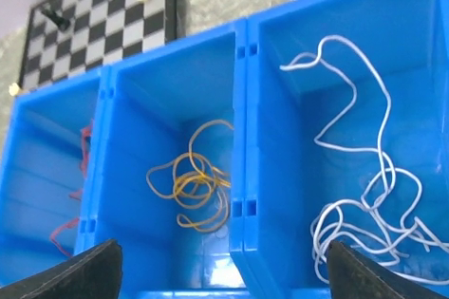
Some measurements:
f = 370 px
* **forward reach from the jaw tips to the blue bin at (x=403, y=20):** 22.1 cm
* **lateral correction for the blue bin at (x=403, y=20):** 13.7 cm to the right
